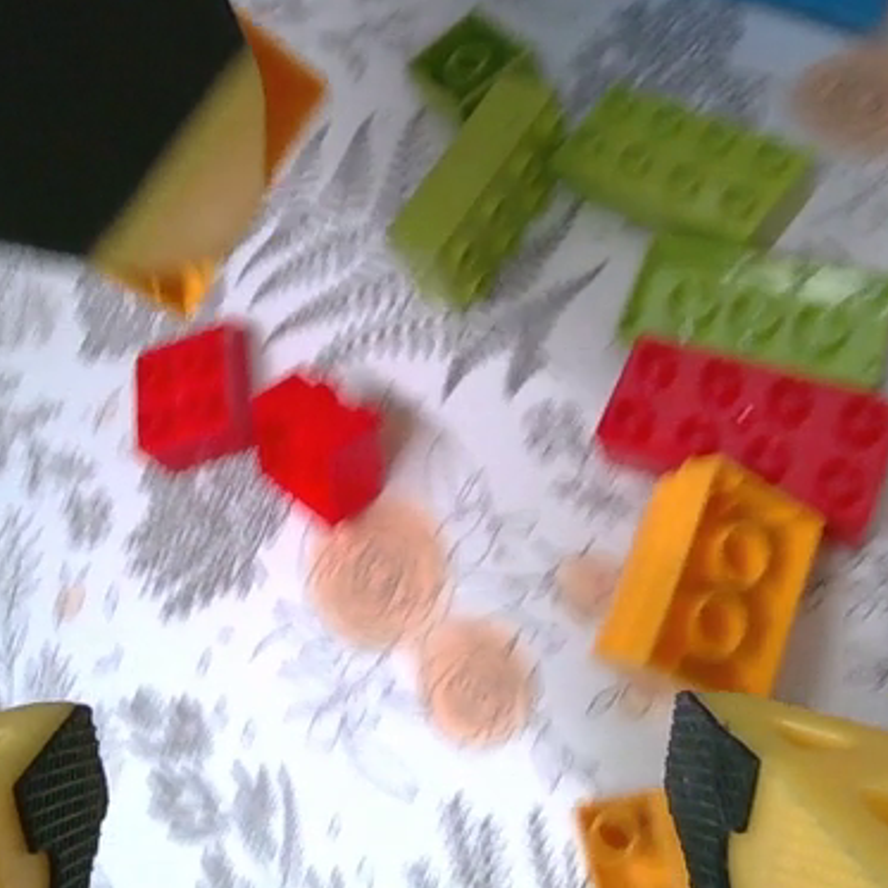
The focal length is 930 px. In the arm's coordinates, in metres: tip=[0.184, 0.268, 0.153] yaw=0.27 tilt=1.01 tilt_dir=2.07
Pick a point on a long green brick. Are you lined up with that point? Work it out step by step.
Long green brick: at (486, 191)
Where the gripper would land if lowered vertically: (586, 830)
Error right in the image ≈ -0.004 m
Error up in the image ≈ 0.163 m
Image right, in the arm's axes = (cos(yaw), sin(yaw)) = (cos(0.27), sin(0.27)) = (0.964, 0.267)
Image up, in the arm's axes = (-sin(yaw), cos(yaw)) = (-0.267, 0.964)
Move = error right * image right + error up * image up = -0.004 * (0.964, 0.267) + 0.163 * (-0.267, 0.964) = (-0.047, 0.156) m
Target = tip + move = (0.184, 0.268) + (-0.047, 0.156) = (0.137, 0.424) m
Length of the move = sqrt((-0.047)^2 + 0.156^2) = 0.163 m
Lined up (within 0.02 m)? 0.163 >= 0.02, so no
